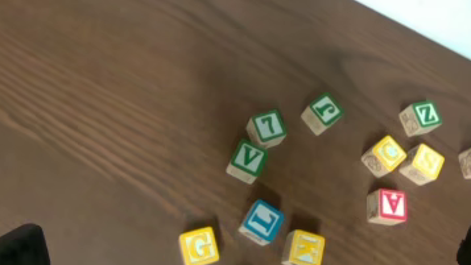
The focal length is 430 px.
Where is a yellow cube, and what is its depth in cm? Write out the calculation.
Position in the image: (198, 244)
Opposite edges: (181, 252), (215, 244)
Span in pixels = √((215 − 181)² + (252 − 244)²) = 35 px
Real span ≈ 3.1 cm
Depth = focal length × real span / span in pixels = 430 × 3.1 / 35 = 38.1 cm
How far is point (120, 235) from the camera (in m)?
0.40
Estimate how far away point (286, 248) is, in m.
0.41
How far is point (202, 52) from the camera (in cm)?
49.8
